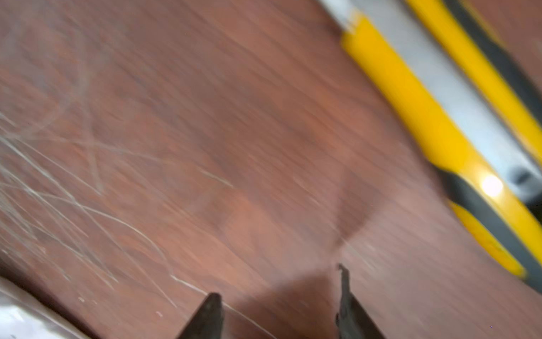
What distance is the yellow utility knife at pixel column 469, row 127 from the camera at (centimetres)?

The distance between the lens and the yellow utility knife at pixel column 469, row 127 is 6.9 centimetres.

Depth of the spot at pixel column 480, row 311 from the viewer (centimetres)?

The spot at pixel column 480, row 311 appears at a camera distance of 10.6 centimetres.

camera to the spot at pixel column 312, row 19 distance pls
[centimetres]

From the lens, the spot at pixel column 312, row 19 is about 8.4 centimetres away.

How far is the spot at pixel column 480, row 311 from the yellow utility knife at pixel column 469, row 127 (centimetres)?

distance from the spot at pixel column 480, row 311 to the yellow utility knife at pixel column 469, row 127 is roughly 9.2 centimetres

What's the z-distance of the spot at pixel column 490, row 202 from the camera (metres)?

The spot at pixel column 490, row 202 lies at roughly 0.073 metres from the camera.

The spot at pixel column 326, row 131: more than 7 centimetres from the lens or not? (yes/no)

Yes.

